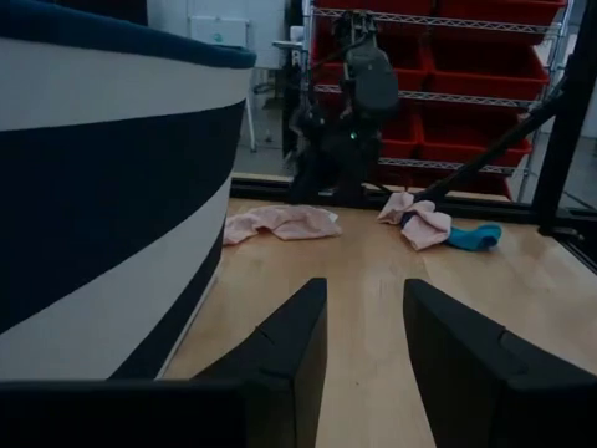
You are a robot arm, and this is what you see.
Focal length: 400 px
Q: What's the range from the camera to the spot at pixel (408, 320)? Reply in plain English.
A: Roughly 0.098 m.
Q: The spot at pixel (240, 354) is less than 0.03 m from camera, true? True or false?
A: false
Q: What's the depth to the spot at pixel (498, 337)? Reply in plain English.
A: I'd say 0.069 m.
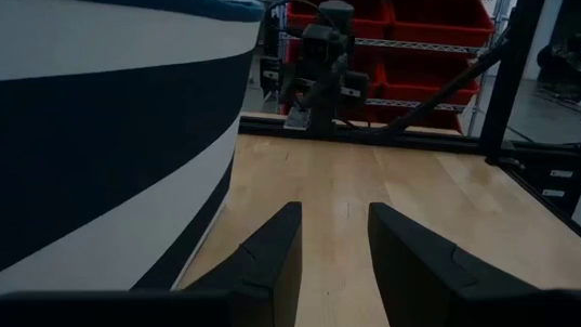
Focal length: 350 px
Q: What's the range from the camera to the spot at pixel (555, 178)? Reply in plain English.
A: Roughly 0.730 m.
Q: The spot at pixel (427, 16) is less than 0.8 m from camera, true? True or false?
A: false
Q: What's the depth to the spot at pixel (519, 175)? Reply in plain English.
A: I'd say 0.635 m.
